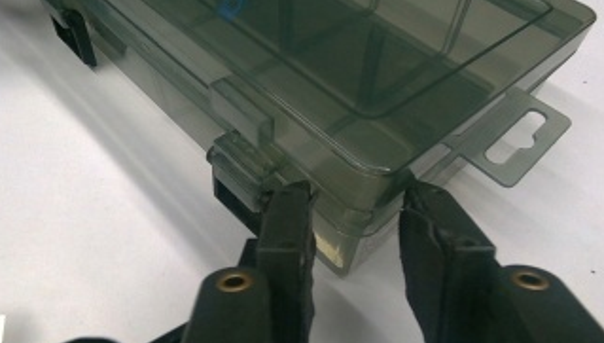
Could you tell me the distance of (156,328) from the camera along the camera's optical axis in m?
0.119

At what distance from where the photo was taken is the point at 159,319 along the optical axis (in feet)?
0.397

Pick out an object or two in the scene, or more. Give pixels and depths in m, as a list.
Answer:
- dark latches [235,194]: 0.117 m

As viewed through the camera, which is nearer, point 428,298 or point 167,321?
point 428,298

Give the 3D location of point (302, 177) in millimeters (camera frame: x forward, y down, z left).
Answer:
(93, 1, 0)

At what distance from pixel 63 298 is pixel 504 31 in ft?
0.630

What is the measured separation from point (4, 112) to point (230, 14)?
109 mm

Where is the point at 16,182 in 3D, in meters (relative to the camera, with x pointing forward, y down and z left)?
(0.149, 0.004, 0.100)

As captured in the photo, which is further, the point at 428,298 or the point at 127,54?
the point at 127,54

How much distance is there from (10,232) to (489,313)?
5.69 inches

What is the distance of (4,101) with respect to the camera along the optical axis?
0.570 feet

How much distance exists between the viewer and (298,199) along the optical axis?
0.086 meters

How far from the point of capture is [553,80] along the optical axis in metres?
0.200

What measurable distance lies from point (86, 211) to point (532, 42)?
0.530 feet

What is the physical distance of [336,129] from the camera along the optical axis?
16.7 centimetres

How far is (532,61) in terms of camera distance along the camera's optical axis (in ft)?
0.437

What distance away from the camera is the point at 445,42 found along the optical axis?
19.8cm

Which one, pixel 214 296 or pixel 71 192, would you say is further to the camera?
pixel 71 192
